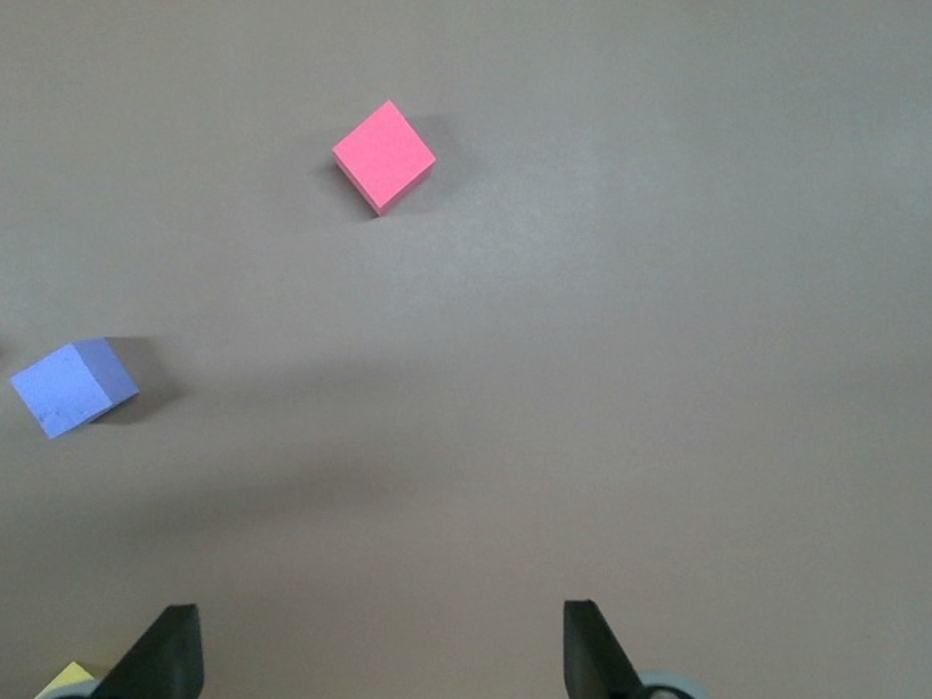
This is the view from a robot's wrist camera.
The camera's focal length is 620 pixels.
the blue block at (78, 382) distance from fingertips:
0.437 m.
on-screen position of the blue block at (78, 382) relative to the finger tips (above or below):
Above.
